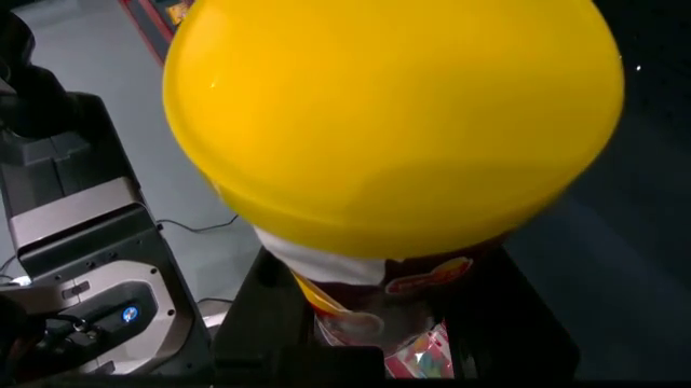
<question>What's the distance to the spot at pixel (79, 312) from the camera position, in inches? Answer in a sentence.</question>
<answer>The spot at pixel (79, 312) lies at roughly 15.8 inches from the camera.</answer>
<question>Give me the direct distance from the spot at pixel (79, 312) to the spot at pixel (39, 26). (in inches) Answer in a sentence.</question>
<answer>Taking depth into account, the spot at pixel (79, 312) and the spot at pixel (39, 26) are 91.9 inches apart.</answer>
<question>Give the depth of the spot at pixel (601, 192) relative to the camera. (in inches) Answer in a sentence.</question>
<answer>The depth of the spot at pixel (601, 192) is 12.8 inches.</answer>
<question>The spot at pixel (574, 219) vs the spot at pixel (92, 22), which is nearer the lens? Answer in a sentence.</question>
<answer>From the camera's viewpoint, the closer of the spot at pixel (574, 219) and the spot at pixel (92, 22) is the spot at pixel (574, 219).</answer>
<question>If I'm looking through this camera, how far away is the spot at pixel (39, 26), in inches? Answer in a sentence.</question>
<answer>The spot at pixel (39, 26) lies at roughly 77.2 inches from the camera.</answer>
<question>Identify the one closer to the camera: the spot at pixel (192, 224) or the spot at pixel (102, 296). Answer in a sentence.</question>
<answer>When the spot at pixel (192, 224) and the spot at pixel (102, 296) are compared by distance to the camera, the closer is the spot at pixel (102, 296).</answer>
